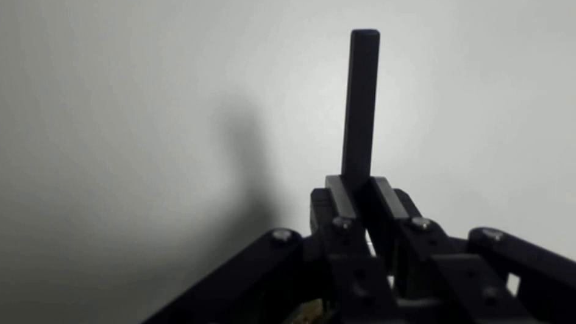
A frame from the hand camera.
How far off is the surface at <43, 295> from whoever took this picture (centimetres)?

21.9

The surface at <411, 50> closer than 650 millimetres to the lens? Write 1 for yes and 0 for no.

1

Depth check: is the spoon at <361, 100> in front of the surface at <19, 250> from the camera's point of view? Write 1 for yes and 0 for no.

1

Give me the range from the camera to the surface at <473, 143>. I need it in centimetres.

27.0

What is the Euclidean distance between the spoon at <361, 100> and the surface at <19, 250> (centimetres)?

18.1

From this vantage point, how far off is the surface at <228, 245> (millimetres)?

239

